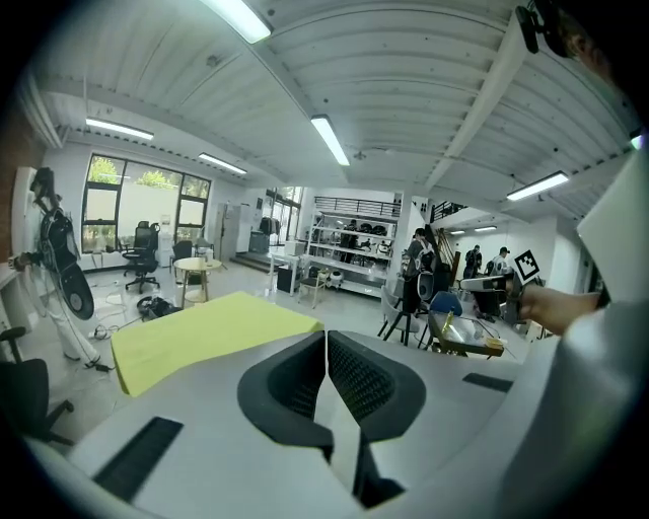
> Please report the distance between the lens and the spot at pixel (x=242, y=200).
roughly 7.05 m
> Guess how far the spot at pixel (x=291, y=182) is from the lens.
roughly 6.05 m
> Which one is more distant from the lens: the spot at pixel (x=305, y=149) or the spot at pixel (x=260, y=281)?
the spot at pixel (x=260, y=281)
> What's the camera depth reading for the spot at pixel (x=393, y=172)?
roughly 4.32 m
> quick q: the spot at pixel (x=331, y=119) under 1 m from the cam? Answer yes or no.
no
